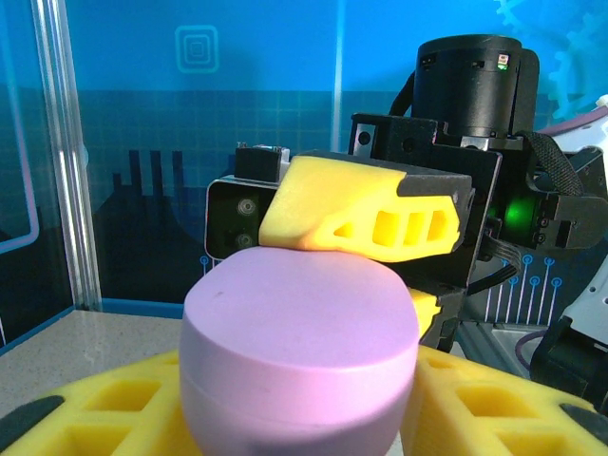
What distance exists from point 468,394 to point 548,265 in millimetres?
697

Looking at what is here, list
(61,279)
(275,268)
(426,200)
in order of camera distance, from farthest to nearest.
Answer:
(61,279) > (426,200) > (275,268)

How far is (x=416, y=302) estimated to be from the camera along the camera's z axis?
11.9 centimetres

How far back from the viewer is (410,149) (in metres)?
0.15

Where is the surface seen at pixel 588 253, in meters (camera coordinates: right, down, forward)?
(0.487, 0.044, 0.625)

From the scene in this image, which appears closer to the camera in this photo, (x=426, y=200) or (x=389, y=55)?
(x=426, y=200)

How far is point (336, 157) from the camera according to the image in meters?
0.11

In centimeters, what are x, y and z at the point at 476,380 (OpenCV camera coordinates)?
(3.2, 2.9, 6.9)

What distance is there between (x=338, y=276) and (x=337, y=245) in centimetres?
1.7

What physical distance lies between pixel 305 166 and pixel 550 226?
0.611ft

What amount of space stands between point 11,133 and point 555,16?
87.9 cm

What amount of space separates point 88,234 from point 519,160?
75.5 centimetres

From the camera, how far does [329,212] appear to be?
8.9 centimetres

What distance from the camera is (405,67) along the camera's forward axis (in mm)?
602

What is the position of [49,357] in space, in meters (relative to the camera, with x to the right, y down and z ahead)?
(-0.382, 0.196, 0.549)

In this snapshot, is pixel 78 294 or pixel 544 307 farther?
pixel 78 294

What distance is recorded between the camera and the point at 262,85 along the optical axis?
635mm

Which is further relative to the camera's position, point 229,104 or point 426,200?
point 229,104

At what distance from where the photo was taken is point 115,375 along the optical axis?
0.07 metres

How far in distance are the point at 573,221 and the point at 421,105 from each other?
114 mm

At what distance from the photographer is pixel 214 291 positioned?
0.200ft

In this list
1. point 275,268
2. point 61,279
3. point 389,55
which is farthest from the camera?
point 61,279

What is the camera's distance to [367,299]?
66 millimetres
